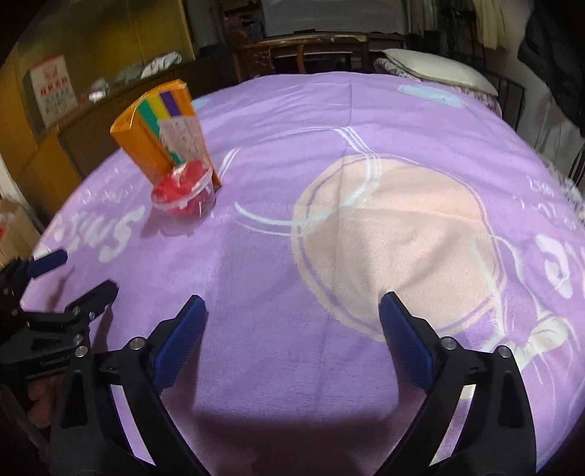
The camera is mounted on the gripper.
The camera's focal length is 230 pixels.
camera range to the pillow at (435,70) ... 0.764 metres
est. distance the point at (187,278) to the point at (415,133) ... 0.262 metres
farther from viewpoint the point at (454,229) vs the point at (416,326) ... the point at (454,229)
